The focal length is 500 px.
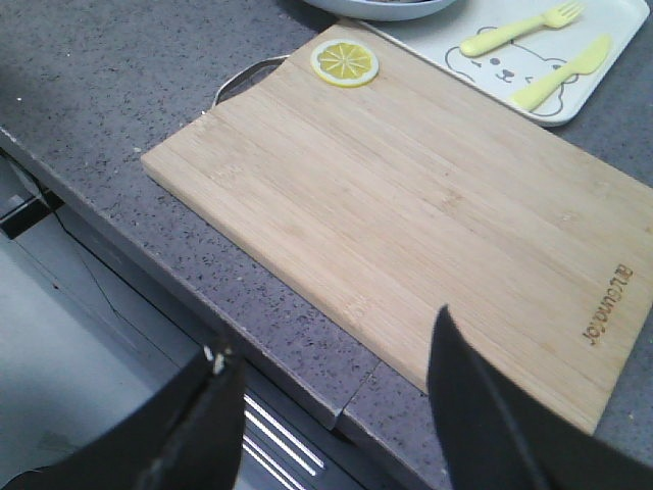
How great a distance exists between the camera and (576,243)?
1.142 feet

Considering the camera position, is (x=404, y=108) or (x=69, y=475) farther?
(x=404, y=108)

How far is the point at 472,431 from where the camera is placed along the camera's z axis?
0.282 ft

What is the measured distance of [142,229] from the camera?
13.43 inches

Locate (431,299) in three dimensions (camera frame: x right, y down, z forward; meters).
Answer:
(0.067, 0.042, 0.314)

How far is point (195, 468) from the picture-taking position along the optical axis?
0.083 m

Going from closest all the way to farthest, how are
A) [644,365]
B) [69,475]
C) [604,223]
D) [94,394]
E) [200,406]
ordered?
[69,475]
[200,406]
[644,365]
[604,223]
[94,394]

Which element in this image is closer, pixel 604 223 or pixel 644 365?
pixel 644 365

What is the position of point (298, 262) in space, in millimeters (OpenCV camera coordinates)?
(-16, 19, 321)

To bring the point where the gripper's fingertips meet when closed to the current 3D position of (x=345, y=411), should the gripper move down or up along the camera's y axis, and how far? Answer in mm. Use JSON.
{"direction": "down", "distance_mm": 70}

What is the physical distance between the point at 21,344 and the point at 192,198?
1.029 m

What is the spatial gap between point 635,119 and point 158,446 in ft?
1.649

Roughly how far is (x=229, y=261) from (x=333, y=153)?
11.2cm

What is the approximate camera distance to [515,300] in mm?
319

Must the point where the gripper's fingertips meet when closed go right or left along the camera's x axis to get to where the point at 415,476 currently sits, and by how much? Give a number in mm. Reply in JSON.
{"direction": "right", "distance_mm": 47}

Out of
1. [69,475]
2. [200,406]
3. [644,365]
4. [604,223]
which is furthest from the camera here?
[604,223]

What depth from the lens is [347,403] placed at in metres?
0.291

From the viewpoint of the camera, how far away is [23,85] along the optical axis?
40.3 centimetres

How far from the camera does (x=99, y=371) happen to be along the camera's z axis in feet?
3.688

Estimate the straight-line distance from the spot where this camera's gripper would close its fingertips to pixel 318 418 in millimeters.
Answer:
204

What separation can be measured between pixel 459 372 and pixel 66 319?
4.158 ft

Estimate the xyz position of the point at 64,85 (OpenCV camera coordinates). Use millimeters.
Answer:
(-208, -119, 408)

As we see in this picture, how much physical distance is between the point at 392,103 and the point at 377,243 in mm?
136

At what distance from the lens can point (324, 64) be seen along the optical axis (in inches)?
16.57

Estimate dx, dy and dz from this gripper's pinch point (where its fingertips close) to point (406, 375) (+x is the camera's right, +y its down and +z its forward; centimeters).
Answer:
(4.6, 5.1, 17.9)

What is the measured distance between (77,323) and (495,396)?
126.4 cm

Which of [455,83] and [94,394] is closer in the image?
[455,83]
